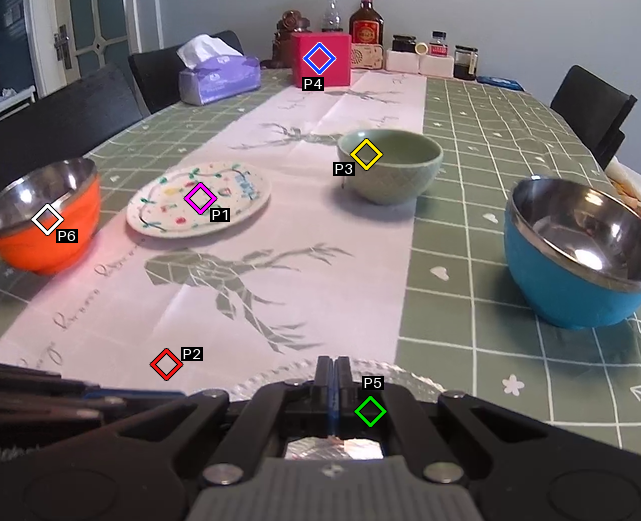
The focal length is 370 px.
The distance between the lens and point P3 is 14.9 inches.
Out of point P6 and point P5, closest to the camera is point P5.
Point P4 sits 28.7 inches from the camera.
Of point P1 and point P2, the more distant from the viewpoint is point P1.
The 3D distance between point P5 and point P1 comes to 12.7 inches.
